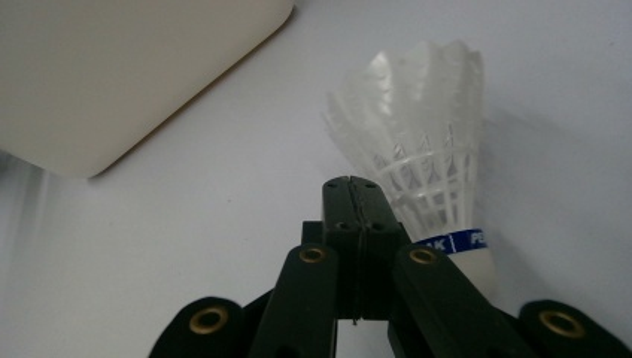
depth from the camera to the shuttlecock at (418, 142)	120 mm
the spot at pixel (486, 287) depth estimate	86 mm
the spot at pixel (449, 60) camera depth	127 mm
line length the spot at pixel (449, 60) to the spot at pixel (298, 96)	103 mm
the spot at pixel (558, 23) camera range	154 mm
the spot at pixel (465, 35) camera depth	175 mm
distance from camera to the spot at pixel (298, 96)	208 mm
